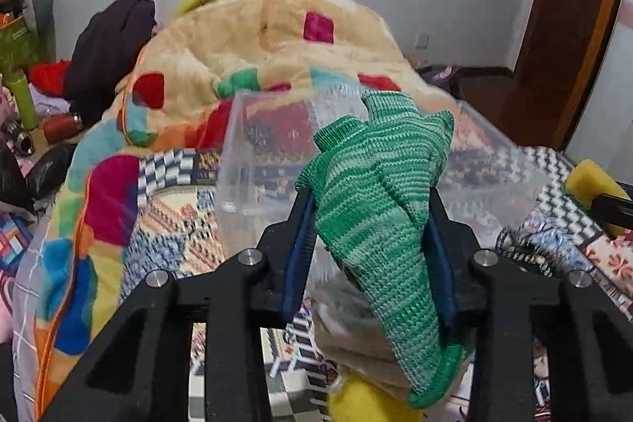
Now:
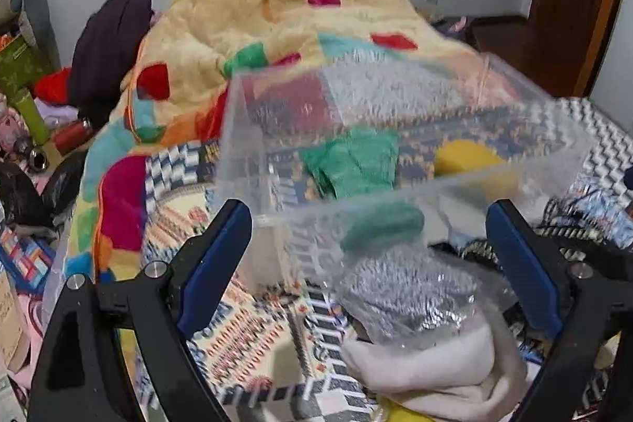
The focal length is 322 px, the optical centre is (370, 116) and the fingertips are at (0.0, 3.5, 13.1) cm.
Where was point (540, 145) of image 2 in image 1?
[502, 185]
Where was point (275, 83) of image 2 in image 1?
[265, 108]
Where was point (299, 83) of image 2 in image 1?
[288, 110]
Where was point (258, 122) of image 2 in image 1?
[248, 139]
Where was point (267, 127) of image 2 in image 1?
[257, 145]
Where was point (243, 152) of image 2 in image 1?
[237, 162]
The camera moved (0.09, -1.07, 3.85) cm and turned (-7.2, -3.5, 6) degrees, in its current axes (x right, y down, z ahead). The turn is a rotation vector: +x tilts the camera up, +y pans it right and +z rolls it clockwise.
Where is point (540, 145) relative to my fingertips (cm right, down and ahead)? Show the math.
In image 1: (502, 185)
Lens distortion: too large to triangulate
Depth by eye ≈ 25.6 cm
Right of the camera ≈ 15.2 cm
Down from the camera ≈ 2.6 cm
Offset = (right, down, depth) - fingertips = (15.2, 2.6, 25.6) - (0.0, 3.5, 13.1) = (15.2, -0.9, 12.5) cm
Between the fingers? no
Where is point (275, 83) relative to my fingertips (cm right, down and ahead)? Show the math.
In image 1: (265, 108)
Lens distortion: too large to triangulate
Depth by eye ≈ 27.4 cm
Right of the camera ≈ -8.3 cm
Down from the camera ≈ -2.9 cm
Offset = (right, down, depth) - fingertips = (-8.3, -2.9, 27.4) - (0.0, 3.5, 13.1) = (-8.3, -6.4, 14.3) cm
Between the fingers? no
